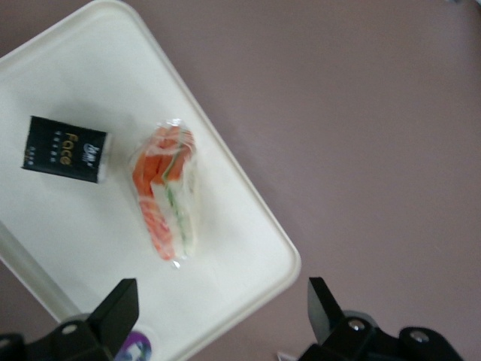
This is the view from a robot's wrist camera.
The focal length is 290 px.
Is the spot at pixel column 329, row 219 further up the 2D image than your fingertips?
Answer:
yes
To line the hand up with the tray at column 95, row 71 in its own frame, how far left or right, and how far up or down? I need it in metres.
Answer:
left 0.150, up 0.150
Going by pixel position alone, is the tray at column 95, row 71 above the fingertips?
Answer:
yes
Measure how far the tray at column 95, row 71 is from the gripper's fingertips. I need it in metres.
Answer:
0.274
